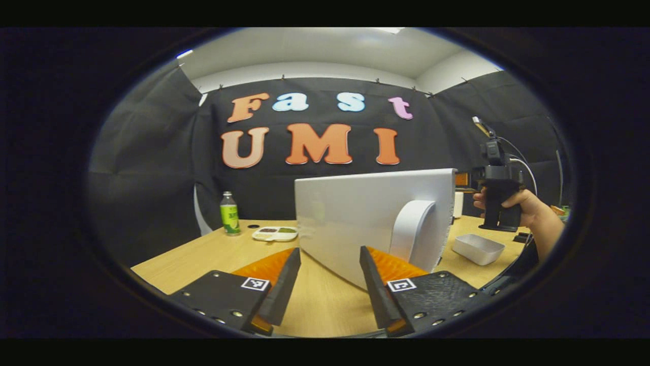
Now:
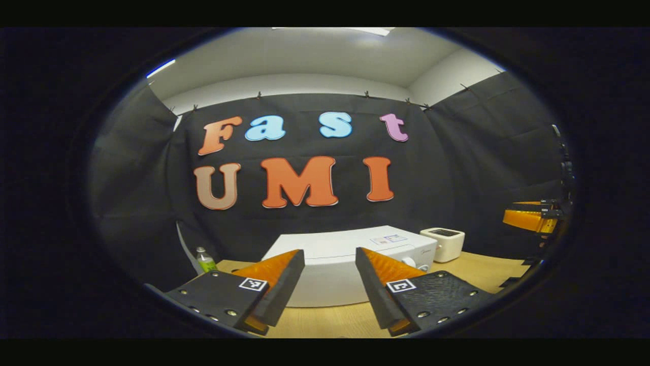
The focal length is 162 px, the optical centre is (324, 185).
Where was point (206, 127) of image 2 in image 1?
[234, 101]
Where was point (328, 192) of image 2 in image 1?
[344, 153]
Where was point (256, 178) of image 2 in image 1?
[282, 139]
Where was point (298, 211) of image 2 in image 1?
[316, 167]
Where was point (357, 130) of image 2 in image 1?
[369, 107]
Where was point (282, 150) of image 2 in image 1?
[306, 118]
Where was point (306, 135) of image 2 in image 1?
[327, 108]
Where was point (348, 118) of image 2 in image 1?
[362, 97]
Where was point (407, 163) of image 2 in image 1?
[411, 136]
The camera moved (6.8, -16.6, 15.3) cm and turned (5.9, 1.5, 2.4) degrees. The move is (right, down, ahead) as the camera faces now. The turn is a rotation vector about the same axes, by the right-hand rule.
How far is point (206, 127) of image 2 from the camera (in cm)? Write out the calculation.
Same point in image 1: (234, 101)
Lens distortion: too large to triangulate
Depth: about 84.7 cm
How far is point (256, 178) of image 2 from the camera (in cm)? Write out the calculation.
Same point in image 1: (282, 139)
Lens distortion: too large to triangulate
Depth: about 81.2 cm
